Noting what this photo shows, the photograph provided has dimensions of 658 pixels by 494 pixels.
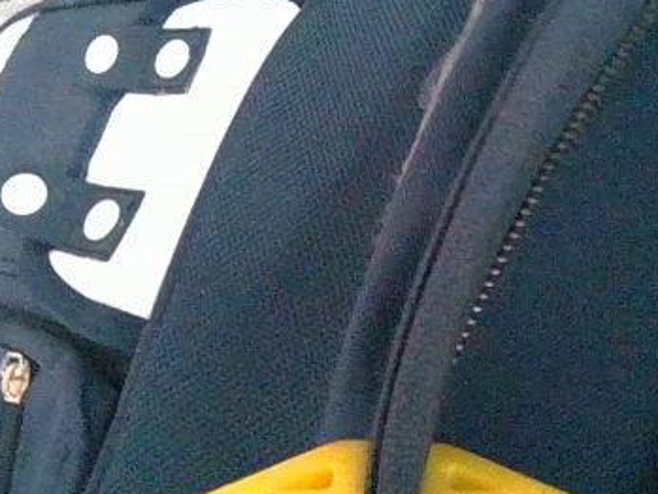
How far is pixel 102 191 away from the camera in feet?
0.81

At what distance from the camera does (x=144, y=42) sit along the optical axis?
259mm

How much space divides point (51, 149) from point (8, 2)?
0.708 ft

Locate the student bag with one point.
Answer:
(640, 319)

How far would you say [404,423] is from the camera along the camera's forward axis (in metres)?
0.07

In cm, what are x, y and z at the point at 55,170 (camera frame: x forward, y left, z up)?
(26.2, 9.4, 2.7)

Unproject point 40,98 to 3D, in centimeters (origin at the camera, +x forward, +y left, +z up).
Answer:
(28.2, 10.7, 5.6)

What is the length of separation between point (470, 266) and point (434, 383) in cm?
1.2

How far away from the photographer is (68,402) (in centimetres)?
22.9

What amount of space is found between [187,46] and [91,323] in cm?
9.4

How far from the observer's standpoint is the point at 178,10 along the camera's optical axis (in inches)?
10.13

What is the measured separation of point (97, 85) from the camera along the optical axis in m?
0.27

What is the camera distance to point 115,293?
229 mm

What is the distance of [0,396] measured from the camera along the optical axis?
24.2 cm

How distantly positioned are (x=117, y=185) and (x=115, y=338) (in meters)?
0.05
